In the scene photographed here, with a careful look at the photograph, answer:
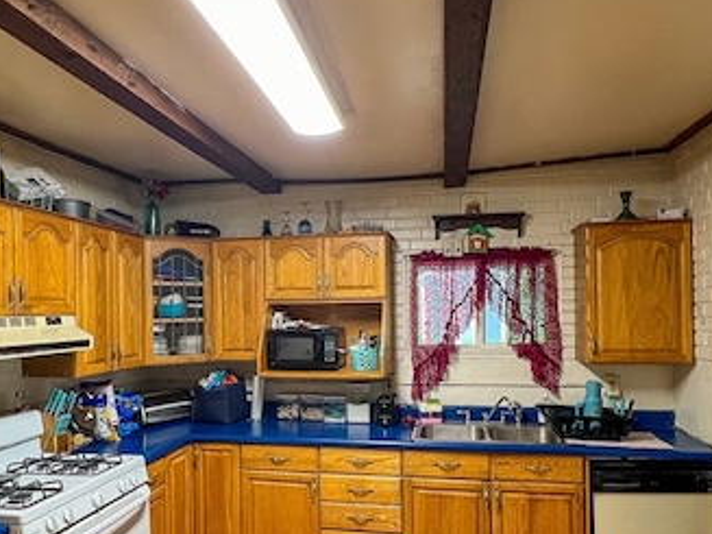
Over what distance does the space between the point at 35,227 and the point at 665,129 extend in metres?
3.09

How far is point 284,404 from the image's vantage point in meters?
3.42

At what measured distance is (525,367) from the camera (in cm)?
332

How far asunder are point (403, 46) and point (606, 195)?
6.55 ft

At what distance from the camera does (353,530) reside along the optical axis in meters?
2.78

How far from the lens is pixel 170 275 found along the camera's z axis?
10.8 ft

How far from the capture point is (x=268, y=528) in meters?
2.85

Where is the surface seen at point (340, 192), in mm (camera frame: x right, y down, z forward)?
(-116, -470, 3653)

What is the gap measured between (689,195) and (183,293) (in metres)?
3.00

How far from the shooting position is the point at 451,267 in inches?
135

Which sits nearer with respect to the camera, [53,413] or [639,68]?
[639,68]

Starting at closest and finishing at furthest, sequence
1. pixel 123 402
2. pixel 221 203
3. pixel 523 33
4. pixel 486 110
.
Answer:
1. pixel 523 33
2. pixel 486 110
3. pixel 123 402
4. pixel 221 203

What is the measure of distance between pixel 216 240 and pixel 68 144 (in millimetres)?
966

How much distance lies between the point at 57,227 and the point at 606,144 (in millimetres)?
2872

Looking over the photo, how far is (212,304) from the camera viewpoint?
11.1 feet

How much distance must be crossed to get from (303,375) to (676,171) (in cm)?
250

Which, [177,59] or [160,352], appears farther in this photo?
[160,352]

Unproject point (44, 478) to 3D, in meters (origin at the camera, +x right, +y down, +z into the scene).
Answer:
(-1.31, 0.89, 2.10)

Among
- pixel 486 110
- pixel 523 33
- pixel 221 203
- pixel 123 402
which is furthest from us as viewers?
pixel 221 203

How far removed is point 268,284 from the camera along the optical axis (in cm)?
332

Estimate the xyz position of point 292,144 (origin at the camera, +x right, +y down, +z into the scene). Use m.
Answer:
(-0.35, -0.62, 2.89)

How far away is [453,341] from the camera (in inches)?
133
